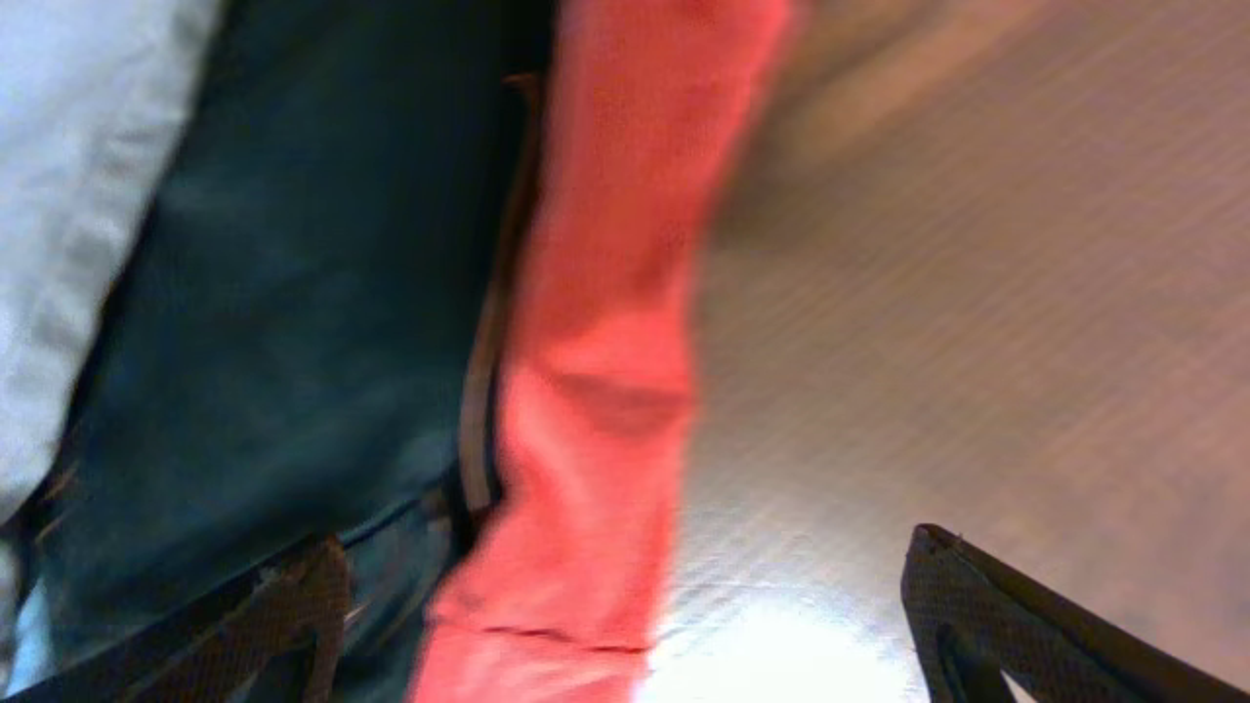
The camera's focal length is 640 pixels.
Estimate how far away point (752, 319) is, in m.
0.183
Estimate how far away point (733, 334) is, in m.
0.184
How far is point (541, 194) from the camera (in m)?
0.186
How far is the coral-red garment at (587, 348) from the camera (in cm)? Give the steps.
Actual size ≈ 5.2 cm
Edge pixels: (514, 332), (692, 372)
Size in pixels = sqrt((692 - 514)^2 + (372 - 332)^2) = 182 px
Distance = focal length * actual size / size in pixels = 640 * 5.2 / 182 = 18.3 cm
